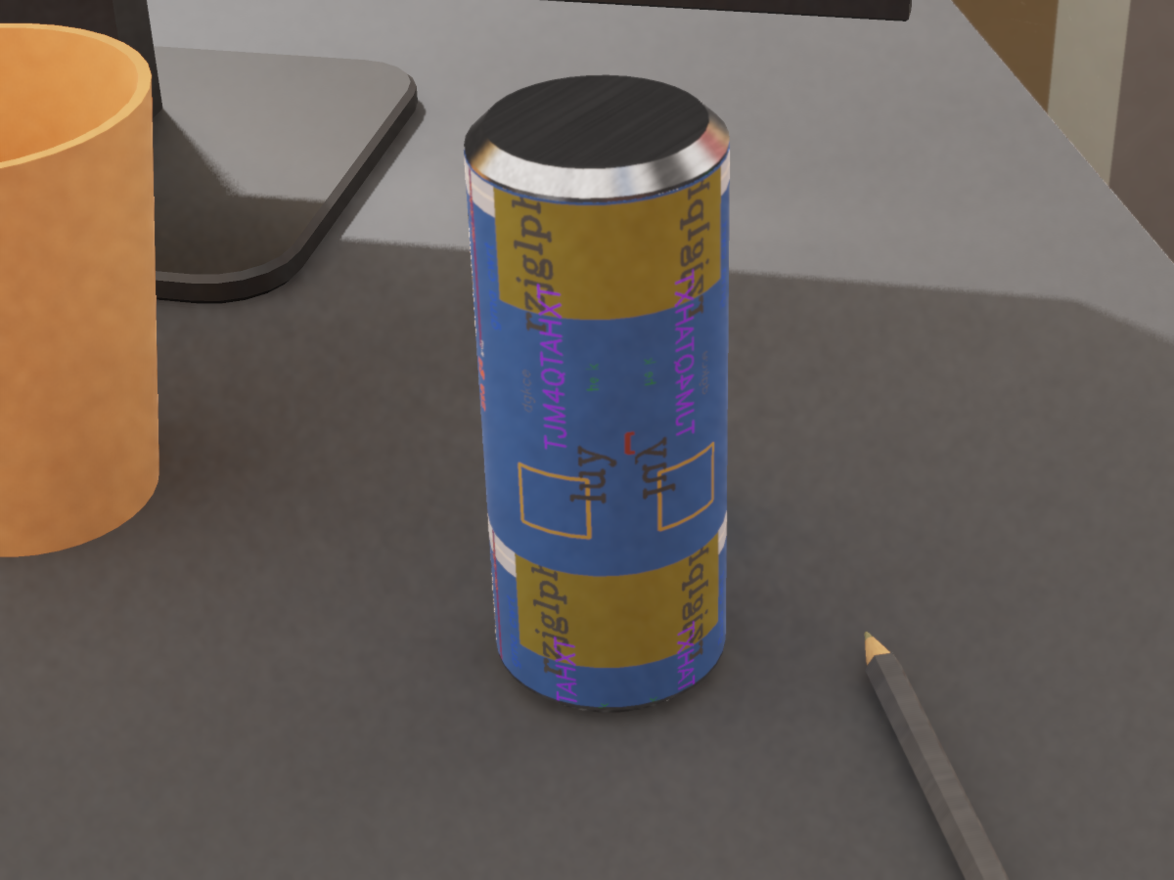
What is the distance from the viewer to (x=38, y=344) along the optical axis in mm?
491

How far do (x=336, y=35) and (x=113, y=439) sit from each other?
33.0cm

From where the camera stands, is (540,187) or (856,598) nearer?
(540,187)

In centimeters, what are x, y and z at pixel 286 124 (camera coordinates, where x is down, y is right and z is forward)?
(-10.8, -10.3, 71.9)

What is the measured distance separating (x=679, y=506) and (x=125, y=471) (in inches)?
6.42

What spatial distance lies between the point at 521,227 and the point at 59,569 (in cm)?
18.3

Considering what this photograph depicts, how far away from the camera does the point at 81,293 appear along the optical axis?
1.610 ft

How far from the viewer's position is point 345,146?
703 millimetres

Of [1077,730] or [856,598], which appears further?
[856,598]

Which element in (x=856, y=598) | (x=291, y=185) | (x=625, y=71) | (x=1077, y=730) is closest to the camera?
(x=1077, y=730)

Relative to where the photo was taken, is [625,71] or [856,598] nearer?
[856,598]

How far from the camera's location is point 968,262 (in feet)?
2.110

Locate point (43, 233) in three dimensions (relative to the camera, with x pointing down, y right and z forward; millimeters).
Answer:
(-47, -123, 475)

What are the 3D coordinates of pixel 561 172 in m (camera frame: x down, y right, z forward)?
(-0.051, -0.005, 0.399)

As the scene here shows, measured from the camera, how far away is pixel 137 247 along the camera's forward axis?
50.4cm

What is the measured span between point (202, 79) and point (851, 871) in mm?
437

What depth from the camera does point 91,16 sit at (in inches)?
27.25

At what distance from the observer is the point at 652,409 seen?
1.393 ft

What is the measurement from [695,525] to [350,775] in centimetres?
9.3

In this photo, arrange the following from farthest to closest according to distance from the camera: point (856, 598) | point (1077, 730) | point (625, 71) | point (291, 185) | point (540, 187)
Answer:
point (625, 71) → point (291, 185) → point (856, 598) → point (1077, 730) → point (540, 187)

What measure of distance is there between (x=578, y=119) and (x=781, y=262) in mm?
238

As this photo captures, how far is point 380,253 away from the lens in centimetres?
65.9

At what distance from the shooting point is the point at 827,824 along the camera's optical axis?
17.27 inches
